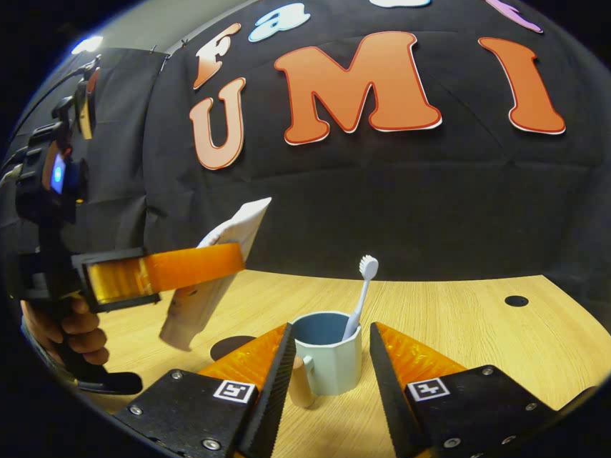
> Please identify which of point [502, 143] and point [297, 79] is nearest the camera.
point [502, 143]
> Where along the depth axis is point [322, 307], counting from the camera?
around 41.9 cm
> Length of the straight line joining point [459, 359] and point [297, 79]?
around 65.9 cm
> Point [322, 307] and point [478, 98]: distance?
around 56.5 cm
> Please identify which of point [426, 91] and point [167, 233] is nearest the camera.
point [426, 91]
